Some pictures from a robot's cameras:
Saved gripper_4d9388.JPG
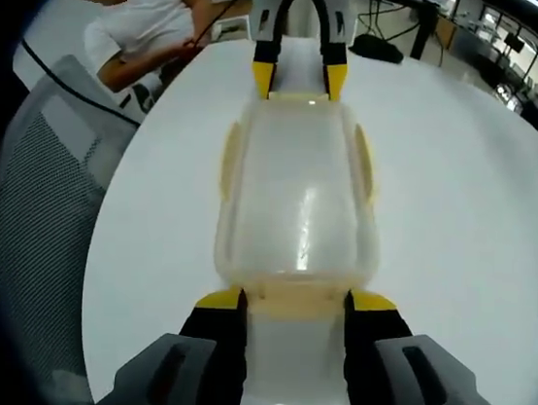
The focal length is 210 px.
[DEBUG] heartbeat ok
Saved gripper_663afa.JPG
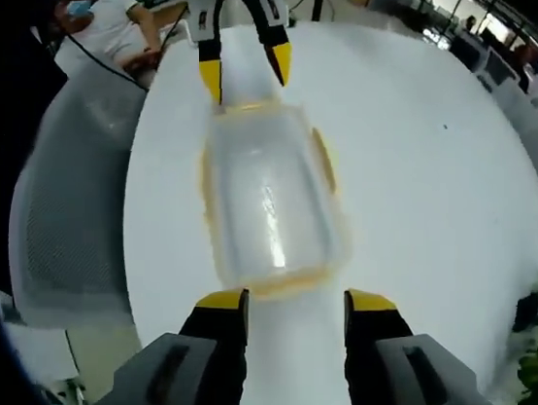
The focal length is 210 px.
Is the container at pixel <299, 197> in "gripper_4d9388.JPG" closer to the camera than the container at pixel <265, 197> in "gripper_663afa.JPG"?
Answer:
yes
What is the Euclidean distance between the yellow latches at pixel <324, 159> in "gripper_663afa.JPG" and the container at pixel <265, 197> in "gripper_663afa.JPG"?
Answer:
around 0.092 meters
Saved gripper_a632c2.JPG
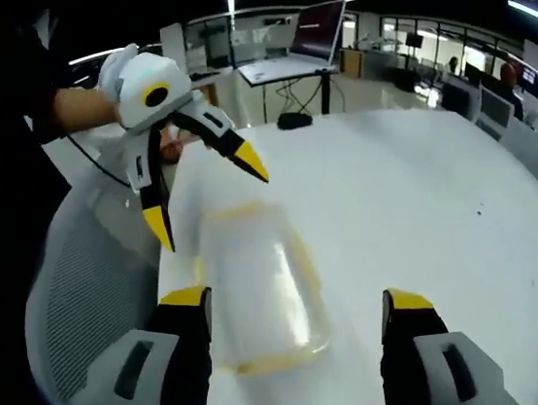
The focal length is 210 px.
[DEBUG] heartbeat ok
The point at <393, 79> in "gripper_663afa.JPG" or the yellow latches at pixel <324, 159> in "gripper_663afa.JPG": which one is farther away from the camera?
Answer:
the point at <393, 79> in "gripper_663afa.JPG"
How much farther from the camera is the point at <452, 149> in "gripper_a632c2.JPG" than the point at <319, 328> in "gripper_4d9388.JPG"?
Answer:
0.292 meters
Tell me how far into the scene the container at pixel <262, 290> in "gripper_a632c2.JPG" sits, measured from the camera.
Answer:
around 0.242 meters
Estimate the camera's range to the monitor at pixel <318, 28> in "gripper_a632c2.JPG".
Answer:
around 0.498 meters
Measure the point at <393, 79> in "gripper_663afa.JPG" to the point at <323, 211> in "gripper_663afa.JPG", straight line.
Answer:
around 0.362 meters
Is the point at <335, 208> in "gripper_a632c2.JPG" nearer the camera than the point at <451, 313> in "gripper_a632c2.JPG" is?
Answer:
no
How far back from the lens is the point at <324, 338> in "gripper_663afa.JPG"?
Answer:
around 0.180 meters
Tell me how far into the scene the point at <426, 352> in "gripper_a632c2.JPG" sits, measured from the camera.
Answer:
around 0.036 meters
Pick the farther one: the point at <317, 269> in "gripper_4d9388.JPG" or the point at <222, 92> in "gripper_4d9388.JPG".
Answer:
the point at <222, 92> in "gripper_4d9388.JPG"
